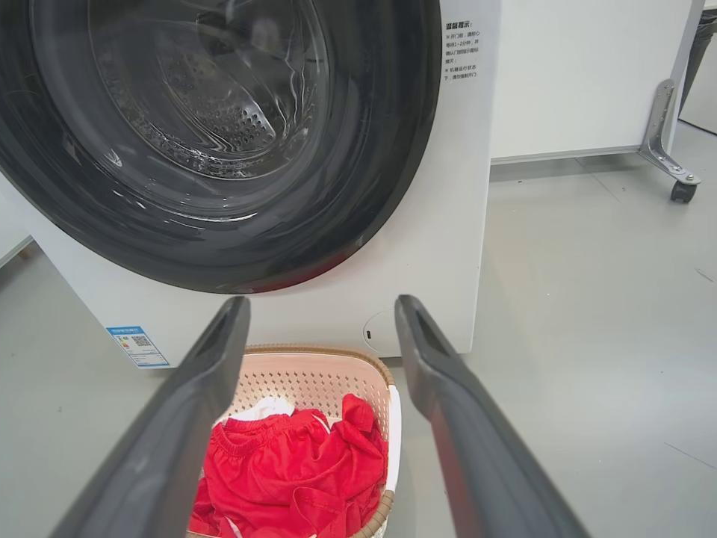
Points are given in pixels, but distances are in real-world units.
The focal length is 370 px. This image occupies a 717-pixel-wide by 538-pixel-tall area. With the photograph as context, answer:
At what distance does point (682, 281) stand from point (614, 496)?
0.470 metres

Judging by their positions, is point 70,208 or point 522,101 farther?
point 522,101

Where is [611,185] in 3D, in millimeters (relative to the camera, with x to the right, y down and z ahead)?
(669, -219, 1028)

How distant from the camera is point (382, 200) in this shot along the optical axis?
40.1cm

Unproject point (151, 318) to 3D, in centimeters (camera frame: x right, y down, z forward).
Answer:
(-32.4, 7.8, 56.0)

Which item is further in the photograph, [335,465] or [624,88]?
[624,88]

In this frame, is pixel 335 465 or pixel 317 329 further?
pixel 317 329

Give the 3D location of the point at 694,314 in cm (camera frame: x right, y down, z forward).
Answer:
(56.7, 7.6, 63.6)

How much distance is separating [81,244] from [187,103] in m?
0.227

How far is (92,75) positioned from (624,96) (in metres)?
1.122

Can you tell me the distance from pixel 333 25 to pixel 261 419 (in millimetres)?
480

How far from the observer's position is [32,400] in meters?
0.695

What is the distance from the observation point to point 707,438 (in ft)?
1.534

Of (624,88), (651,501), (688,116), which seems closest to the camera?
(651,501)

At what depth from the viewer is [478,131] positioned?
1.286 ft

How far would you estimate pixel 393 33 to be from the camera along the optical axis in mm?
321

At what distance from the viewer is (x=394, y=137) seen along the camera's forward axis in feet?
1.203

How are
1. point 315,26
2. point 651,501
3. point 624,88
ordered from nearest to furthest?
point 315,26 → point 651,501 → point 624,88

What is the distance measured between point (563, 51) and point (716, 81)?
2.421ft

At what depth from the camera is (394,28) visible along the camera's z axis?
12.53 inches

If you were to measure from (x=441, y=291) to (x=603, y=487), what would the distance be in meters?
0.307

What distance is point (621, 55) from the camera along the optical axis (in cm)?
91.0

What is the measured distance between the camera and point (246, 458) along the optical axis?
463 mm
